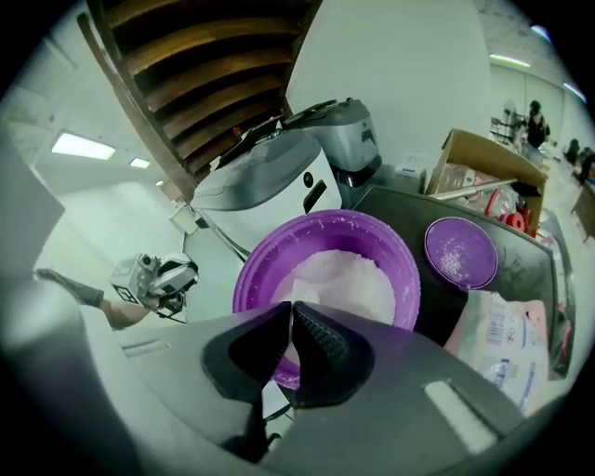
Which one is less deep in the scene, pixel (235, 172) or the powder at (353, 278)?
The powder at (353, 278).
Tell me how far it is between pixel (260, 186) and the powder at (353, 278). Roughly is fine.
~312 mm.
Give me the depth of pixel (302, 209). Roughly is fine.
~456 mm.
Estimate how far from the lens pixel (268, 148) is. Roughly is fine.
~346 mm.
